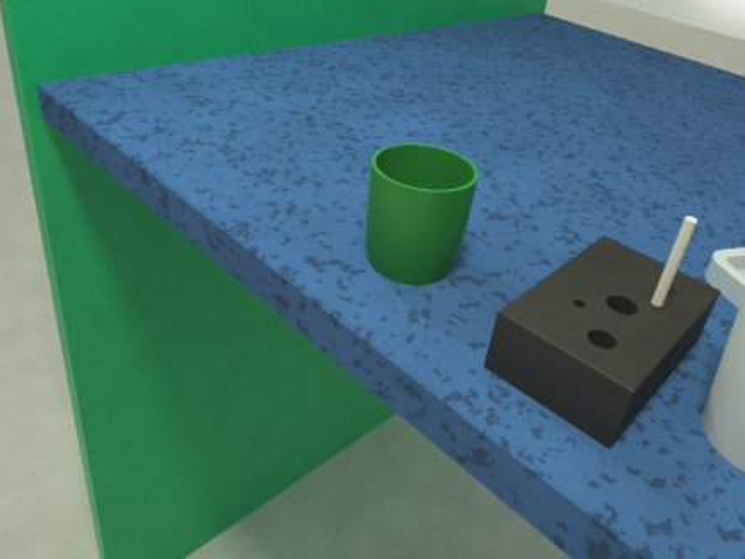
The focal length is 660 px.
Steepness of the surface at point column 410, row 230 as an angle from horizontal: 88°
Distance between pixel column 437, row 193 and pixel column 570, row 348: 10 centimeters
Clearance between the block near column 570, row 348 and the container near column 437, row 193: 5 centimeters
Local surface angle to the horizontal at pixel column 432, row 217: 89°
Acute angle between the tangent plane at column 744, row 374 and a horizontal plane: 85°
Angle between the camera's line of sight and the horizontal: 35°
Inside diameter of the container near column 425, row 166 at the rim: 5 centimeters
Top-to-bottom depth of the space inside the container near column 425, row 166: 5 centimeters
